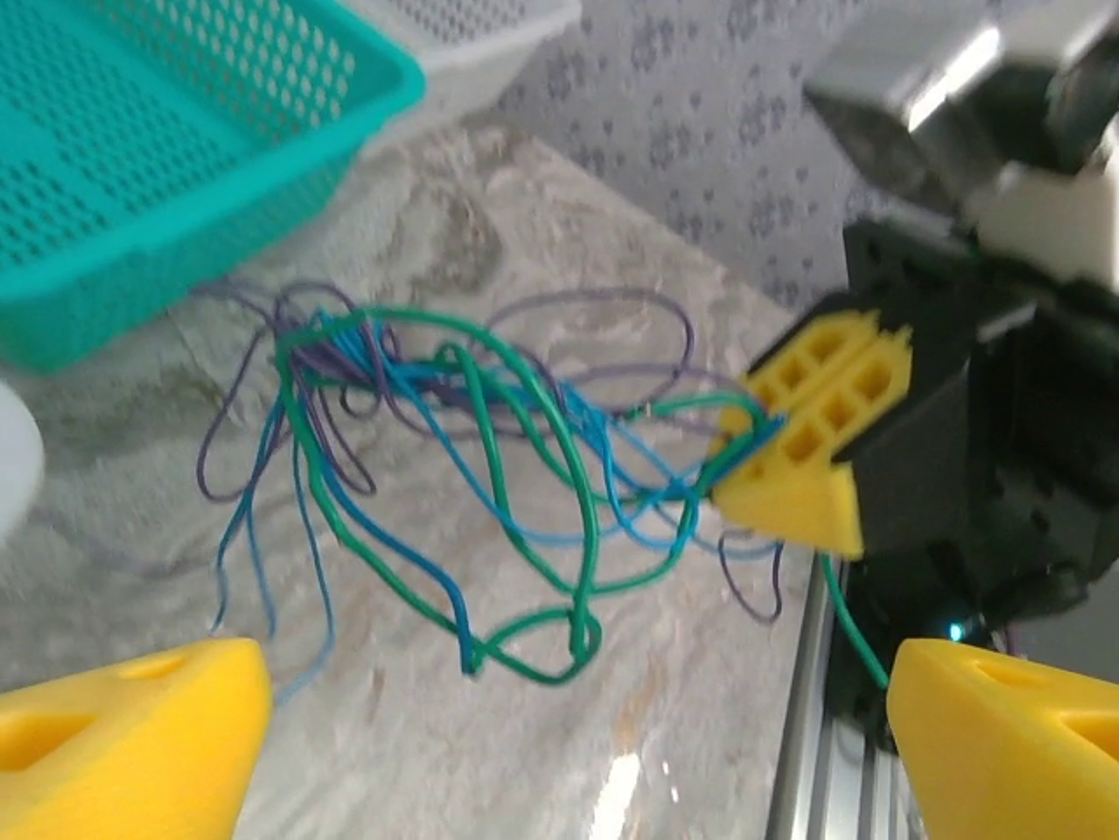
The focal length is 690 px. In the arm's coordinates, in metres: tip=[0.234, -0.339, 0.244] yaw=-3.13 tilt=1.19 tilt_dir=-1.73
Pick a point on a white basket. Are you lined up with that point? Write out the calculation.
White basket: at (472, 44)
Where the gripper would land if lowered vertically: below the picture
Error right in the picture ≈ -0.031 m
Error up in the picture ≈ 0.427 m
Picture right, in the arm's axes = (cos(yaw), sin(yaw)) = (cos(-3.13), sin(-3.13)) = (-1.000, -0.012)
Picture up, in the arm's axes = (-sin(yaw), cos(yaw)) = (0.012, -1.000)
Move = error right · picture right + error up · picture up = -0.031 · (-1.000, -0.012) + 0.427 · (0.012, -1.000) = (0.036, -0.427) m
New position = tip + move = (0.234, -0.339) + (0.036, -0.427) = (0.270, -0.766) m
Distance to move = √(0.036² + (-0.427)²) = 0.429 m
Lined up (within 0.02 m)? 0.429 ≥ 0.02, so no
